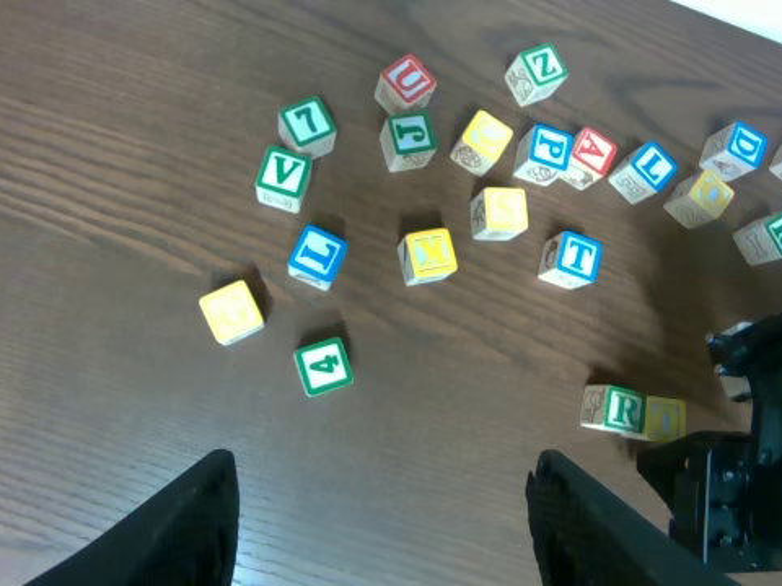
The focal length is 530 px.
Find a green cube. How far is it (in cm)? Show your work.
Pixel: (323, 365)
Edge pixels: (316, 343), (331, 389)
Span in pixels = √((331 - 316)² + (389 - 343)²) = 48 px
True span ≈ 3.0 cm
Depth = focal length · true span / span in pixels = 530 · 3.0 / 48 = 33.1 cm
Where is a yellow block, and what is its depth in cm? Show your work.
Pixel: (486, 135)
Edge pixels: (469, 123), (504, 147)
Span in pixels = √((504 - 469)² + (147 - 123)²) = 42 px
True span ≈ 3.0 cm
Depth = focal length · true span / span in pixels = 530 · 3.0 / 42 = 37.9 cm
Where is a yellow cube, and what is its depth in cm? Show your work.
Pixel: (233, 316)
Edge pixels: (220, 290), (244, 338)
Span in pixels = √((244 - 220)² + (338 - 290)²) = 54 px
True span ≈ 3.3 cm
Depth = focal length · true span / span in pixels = 530 · 3.3 / 54 = 32.4 cm
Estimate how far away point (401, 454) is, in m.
0.357
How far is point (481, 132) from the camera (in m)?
0.374
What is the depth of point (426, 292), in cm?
37.9
